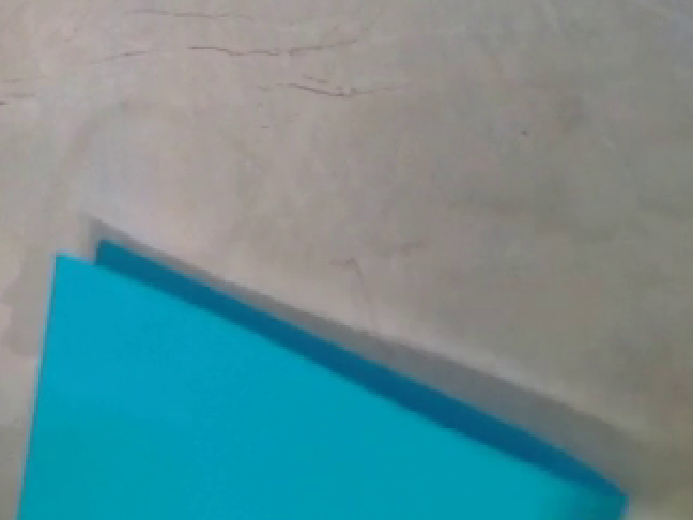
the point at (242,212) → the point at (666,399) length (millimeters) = 64
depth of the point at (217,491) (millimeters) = 138
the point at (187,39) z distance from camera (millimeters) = 130
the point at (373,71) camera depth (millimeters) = 116
